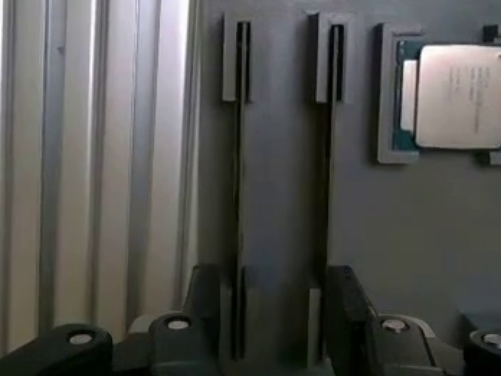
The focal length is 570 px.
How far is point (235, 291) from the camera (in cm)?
24.2
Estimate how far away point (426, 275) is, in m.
0.25
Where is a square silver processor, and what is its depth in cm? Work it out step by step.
Location: (465, 101)
Opposite edges: (463, 149), (468, 45)
Size in the image = √((468 − 463)² + (149 − 45)²) = 104 px
Actual size ≈ 4.2 cm
Distance = focal length × actual size ÷ size in the image = 570 × 4.2 ÷ 104 = 23.0 cm
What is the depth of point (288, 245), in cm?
24.6
